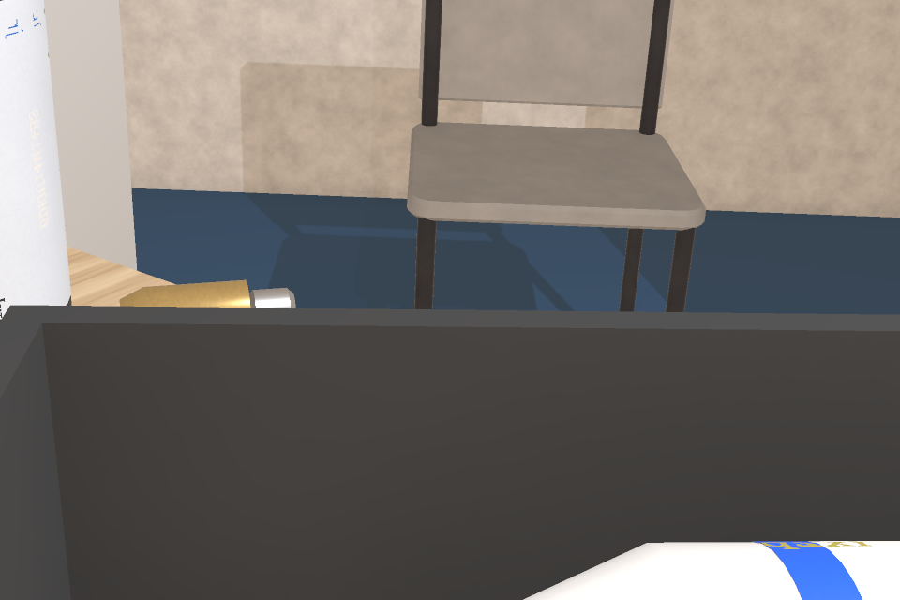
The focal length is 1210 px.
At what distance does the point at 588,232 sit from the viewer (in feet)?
9.631

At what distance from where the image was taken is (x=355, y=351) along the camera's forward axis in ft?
0.675

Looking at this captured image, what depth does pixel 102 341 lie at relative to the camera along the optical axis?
202mm

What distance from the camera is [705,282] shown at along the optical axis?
2.686m

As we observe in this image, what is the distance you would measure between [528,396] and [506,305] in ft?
7.610

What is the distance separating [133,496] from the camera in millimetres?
215

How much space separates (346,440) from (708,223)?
9.534 feet

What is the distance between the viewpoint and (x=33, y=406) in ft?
0.639

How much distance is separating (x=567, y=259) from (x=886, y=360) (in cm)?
257.1

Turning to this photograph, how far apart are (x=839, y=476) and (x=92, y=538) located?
0.450 ft

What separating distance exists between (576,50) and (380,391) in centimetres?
189.8

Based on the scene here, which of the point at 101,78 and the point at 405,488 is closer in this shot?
the point at 405,488

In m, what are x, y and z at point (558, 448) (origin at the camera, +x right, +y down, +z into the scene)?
(0.019, 0.027, 0.217)

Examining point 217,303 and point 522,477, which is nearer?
point 522,477

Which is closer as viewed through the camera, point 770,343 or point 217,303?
point 770,343

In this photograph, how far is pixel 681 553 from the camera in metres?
0.180

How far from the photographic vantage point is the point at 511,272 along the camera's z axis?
2.691 meters

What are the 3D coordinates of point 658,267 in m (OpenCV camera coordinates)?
(0.476, -0.074, 2.754)

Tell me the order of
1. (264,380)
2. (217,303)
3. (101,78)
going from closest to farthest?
(264,380), (217,303), (101,78)

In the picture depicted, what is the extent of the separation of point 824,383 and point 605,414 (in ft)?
0.129

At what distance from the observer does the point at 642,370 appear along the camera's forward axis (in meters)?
0.211

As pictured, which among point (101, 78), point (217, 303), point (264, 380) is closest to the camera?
point (264, 380)

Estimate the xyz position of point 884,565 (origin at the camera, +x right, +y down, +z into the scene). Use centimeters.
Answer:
(6.4, 3.9, 17.7)
